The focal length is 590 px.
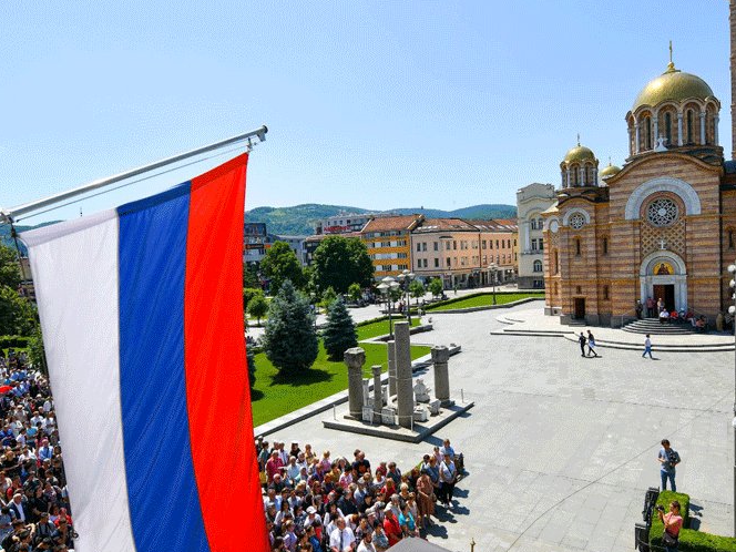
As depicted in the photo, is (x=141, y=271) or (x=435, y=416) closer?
(x=141, y=271)

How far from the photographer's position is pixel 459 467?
14777mm

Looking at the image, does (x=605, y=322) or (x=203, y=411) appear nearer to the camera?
(x=203, y=411)

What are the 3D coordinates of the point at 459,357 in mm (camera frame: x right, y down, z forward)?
(5006, 4444, 31441)

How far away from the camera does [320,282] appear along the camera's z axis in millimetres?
69301

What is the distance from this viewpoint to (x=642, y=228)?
3598 centimetres

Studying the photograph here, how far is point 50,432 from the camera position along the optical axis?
18272mm

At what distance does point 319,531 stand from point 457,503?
4106 millimetres

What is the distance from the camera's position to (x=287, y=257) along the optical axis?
72946 millimetres

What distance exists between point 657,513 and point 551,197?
62.9 metres

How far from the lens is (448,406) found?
69.1ft

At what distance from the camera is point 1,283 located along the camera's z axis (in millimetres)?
44435

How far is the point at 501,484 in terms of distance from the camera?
14.2 meters

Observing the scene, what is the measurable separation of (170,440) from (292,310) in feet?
82.6

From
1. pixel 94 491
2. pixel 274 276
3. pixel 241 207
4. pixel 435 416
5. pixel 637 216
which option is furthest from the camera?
pixel 274 276

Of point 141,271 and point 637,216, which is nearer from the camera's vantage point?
point 141,271

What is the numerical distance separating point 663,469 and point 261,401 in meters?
16.8

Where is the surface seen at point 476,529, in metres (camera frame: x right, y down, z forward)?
(2.30, 5.34, 12.09)

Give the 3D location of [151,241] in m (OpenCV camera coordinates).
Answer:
(-1.75, -0.27, 4.94)

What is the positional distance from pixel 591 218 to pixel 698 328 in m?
9.64

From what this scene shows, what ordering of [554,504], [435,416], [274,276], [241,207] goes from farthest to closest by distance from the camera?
[274,276]
[435,416]
[554,504]
[241,207]

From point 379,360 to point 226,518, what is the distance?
88.7 ft

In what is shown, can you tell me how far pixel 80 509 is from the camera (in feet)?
14.4
